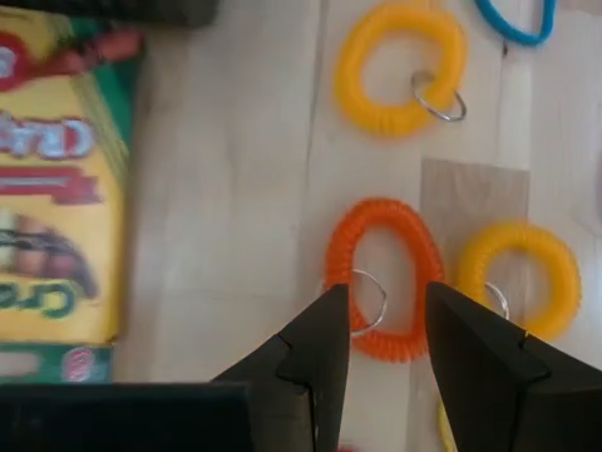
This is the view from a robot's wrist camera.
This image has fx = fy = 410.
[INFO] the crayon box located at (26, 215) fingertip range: 0.108 m
